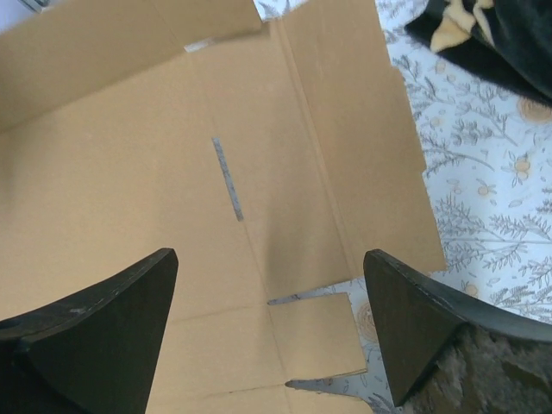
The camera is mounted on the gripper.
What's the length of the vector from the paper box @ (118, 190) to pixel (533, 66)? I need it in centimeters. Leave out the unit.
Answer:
38.3
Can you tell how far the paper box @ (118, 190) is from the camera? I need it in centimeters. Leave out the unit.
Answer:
27.6
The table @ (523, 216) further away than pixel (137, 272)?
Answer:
yes
